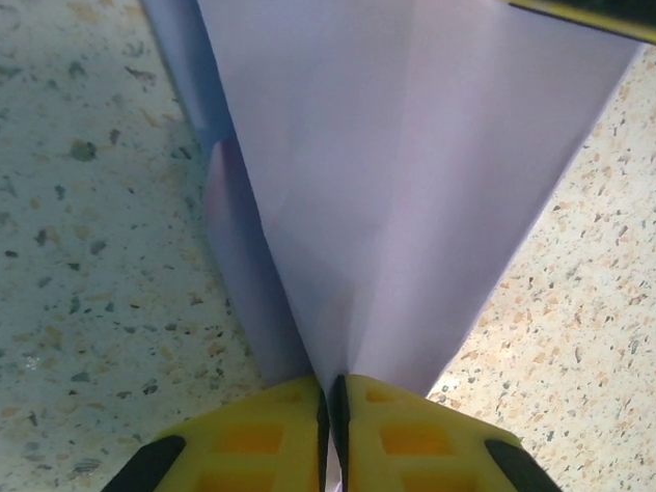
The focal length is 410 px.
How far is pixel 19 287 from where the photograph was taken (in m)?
0.068

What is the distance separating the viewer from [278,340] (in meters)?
0.087

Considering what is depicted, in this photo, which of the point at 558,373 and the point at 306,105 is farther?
the point at 558,373

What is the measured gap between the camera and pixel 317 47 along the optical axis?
0.074 metres

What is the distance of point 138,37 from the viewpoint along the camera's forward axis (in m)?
0.063

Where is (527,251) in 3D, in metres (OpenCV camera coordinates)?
(0.053, 0.002, 0.106)

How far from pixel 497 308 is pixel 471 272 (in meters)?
0.015

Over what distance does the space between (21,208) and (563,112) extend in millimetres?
115

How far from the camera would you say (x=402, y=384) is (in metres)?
0.104

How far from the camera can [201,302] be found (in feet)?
0.260

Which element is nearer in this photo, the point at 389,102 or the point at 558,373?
the point at 389,102

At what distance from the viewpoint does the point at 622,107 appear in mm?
102

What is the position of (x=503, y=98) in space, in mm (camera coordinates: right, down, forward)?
(40, -34, 91)

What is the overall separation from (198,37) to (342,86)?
0.027 meters

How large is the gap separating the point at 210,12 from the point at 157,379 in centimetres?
6.8

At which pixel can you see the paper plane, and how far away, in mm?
(411, 174), 89 mm

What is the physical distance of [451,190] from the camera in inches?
3.69
